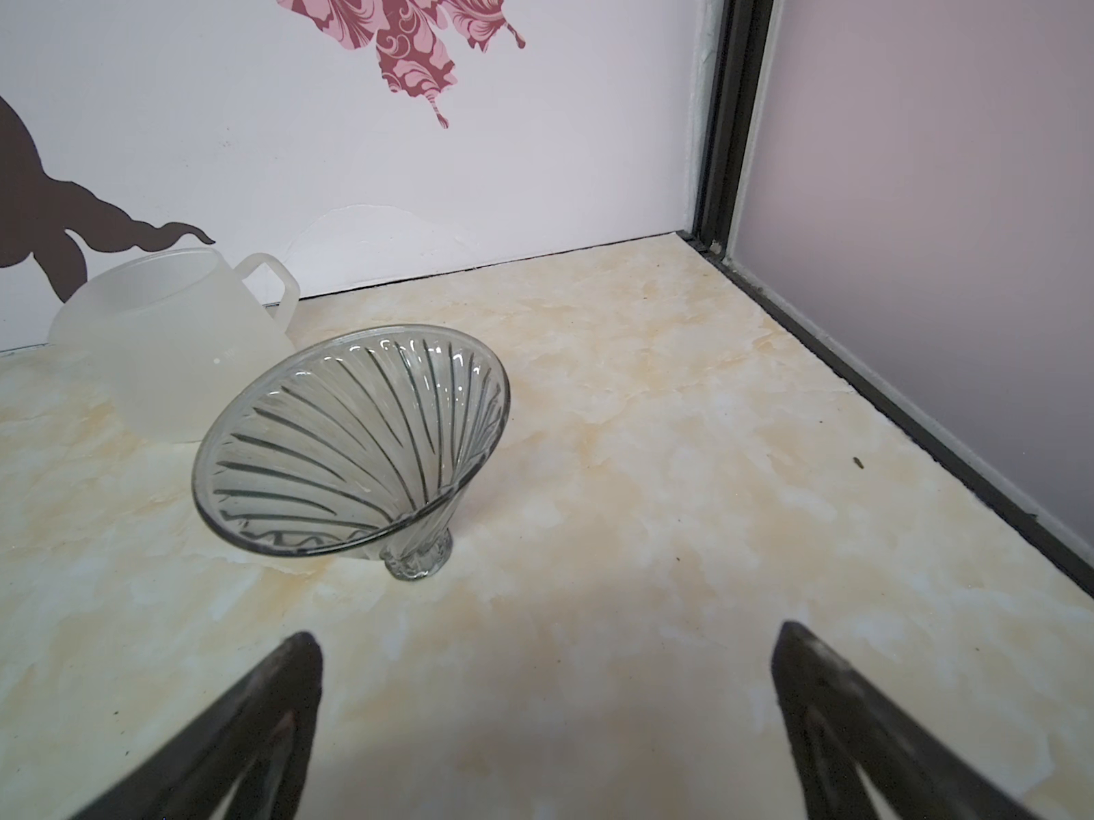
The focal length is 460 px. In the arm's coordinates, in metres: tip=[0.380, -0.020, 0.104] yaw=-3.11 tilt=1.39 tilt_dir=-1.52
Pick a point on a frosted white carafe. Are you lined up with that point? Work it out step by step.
Frosted white carafe: pixel (169, 341)
Where the gripper would land if it went straight down: (562, 794)
Offset right in the picture ~ -0.205 m
Offset up in the picture ~ 0.173 m
Picture right, in the arm's axes = (cos(yaw), sin(yaw)) = (cos(-3.11), sin(-3.11)) = (-1.000, -0.032)
Picture up, in the arm's axes = (-sin(yaw), cos(yaw)) = (0.032, -1.000)
Move = offset right * picture right + offset up * picture up = -0.205 * (-1.000, -0.032) + 0.173 * (0.032, -1.000) = (0.211, -0.166) m
New position = tip + move = (0.380, -0.020) + (0.211, -0.166) = (0.591, -0.186) m
Length of the move = sqrt(0.211**2 + (-0.166)**2) = 0.268 m
Lined up (within 0.02 m)? 0.268 >= 0.02, so no
